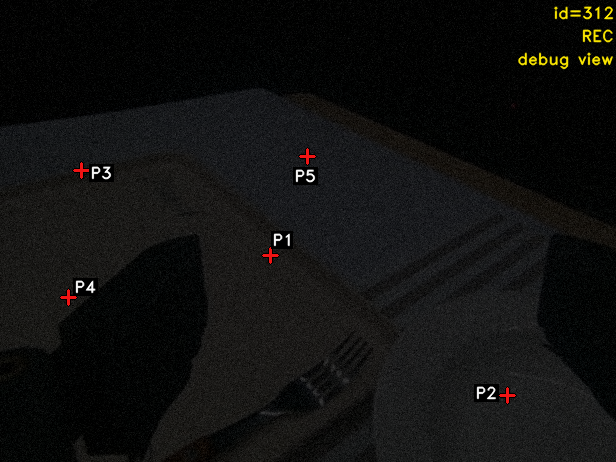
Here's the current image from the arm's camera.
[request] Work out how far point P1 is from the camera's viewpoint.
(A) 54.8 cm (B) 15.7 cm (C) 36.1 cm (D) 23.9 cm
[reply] C
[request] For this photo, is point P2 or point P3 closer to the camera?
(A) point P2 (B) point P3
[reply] A
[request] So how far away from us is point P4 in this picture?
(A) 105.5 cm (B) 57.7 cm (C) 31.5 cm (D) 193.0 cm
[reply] C
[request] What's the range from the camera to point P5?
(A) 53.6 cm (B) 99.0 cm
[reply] A
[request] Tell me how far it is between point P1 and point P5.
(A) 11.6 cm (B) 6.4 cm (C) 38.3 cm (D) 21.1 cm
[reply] D
